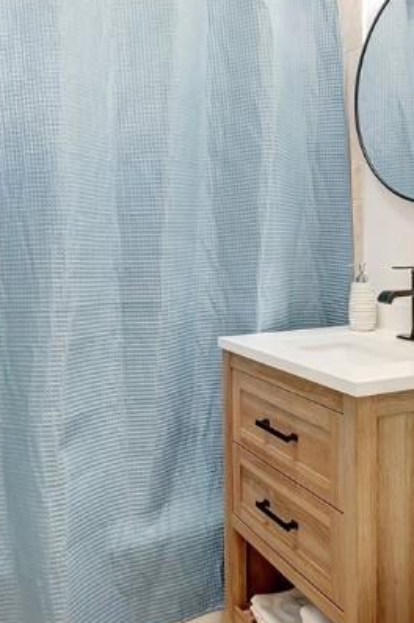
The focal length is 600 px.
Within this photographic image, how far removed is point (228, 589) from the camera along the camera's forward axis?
1693mm

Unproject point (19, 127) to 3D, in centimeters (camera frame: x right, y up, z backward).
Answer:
(-45, 43, -143)

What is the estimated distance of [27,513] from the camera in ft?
4.80

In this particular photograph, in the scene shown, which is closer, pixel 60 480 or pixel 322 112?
pixel 60 480

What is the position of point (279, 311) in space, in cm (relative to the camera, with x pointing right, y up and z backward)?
(21, 0, -179)

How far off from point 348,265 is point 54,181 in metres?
0.91

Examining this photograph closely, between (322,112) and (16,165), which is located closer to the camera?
(16,165)

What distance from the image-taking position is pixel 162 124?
5.30ft

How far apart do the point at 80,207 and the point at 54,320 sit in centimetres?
29

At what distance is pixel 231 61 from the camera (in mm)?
1736

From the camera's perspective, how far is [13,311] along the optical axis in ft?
4.75

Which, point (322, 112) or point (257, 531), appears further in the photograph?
point (322, 112)

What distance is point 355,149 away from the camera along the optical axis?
72.0 inches

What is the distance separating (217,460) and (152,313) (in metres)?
0.50

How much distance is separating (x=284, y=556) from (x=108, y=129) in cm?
114

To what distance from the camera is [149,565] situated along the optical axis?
1662mm

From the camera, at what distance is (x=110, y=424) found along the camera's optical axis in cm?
159

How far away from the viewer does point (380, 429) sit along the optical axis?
1.14m

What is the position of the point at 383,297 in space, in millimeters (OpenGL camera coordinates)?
(417, 31, -1455)

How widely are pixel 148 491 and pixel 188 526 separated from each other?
0.17 m

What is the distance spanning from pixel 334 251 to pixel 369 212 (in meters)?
0.15
